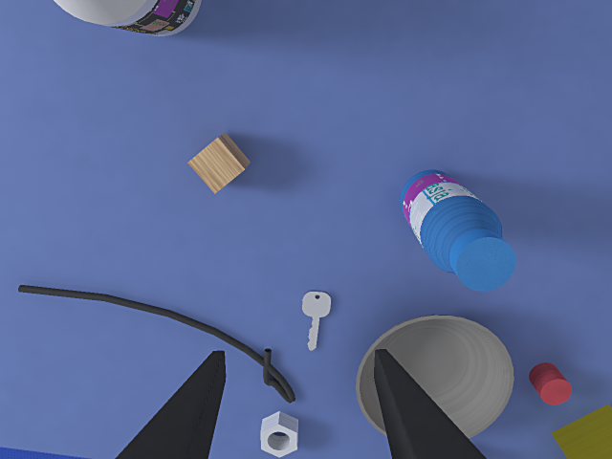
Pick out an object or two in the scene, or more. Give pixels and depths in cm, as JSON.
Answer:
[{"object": "cylinder", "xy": [550, 383], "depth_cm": 38.4}, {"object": "bottle", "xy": [457, 230], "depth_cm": 25.3}, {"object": "bowl", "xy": [445, 369], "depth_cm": 40.4}, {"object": "key", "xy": [316, 312], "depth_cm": 39.0}, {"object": "nut", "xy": [275, 441], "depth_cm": 42.9}, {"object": "block", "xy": [600, 437], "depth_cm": 39.6}]

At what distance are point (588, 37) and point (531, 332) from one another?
9.10 inches

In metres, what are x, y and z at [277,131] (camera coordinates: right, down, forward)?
(-0.021, -0.072, 0.347)

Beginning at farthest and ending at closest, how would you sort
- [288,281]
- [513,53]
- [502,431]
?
[502,431], [288,281], [513,53]

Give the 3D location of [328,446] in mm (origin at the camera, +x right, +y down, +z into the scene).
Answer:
(21, 202, 439)

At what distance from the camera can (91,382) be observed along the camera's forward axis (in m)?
0.422

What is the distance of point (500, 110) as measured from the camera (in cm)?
33.7

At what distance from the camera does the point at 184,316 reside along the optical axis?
0.395 m

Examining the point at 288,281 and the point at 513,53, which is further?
the point at 288,281

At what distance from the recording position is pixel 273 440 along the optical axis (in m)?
0.429

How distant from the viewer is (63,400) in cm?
42.9

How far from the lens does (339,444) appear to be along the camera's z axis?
0.438 metres

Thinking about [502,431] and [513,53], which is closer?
[513,53]

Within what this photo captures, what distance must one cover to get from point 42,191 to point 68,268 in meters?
0.065

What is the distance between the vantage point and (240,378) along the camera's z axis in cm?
41.7

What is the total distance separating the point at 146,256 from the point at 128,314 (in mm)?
56

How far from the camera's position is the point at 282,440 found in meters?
0.431

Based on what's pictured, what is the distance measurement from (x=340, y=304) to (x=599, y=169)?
0.731ft
